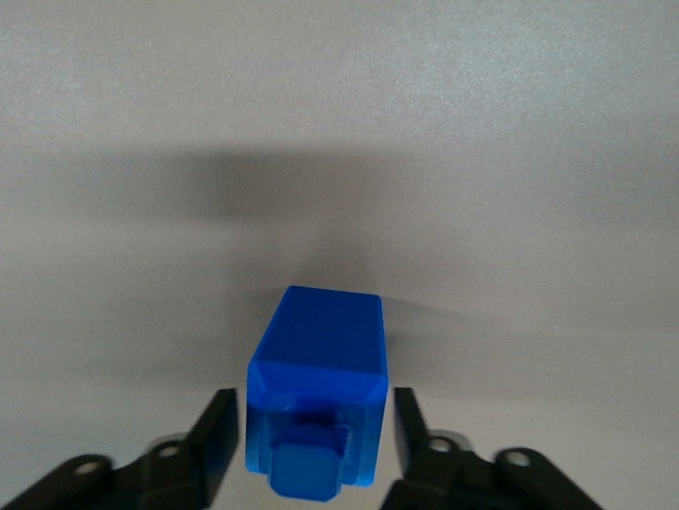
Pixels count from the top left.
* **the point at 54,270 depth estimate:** 196 mm
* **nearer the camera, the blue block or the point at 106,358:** The blue block
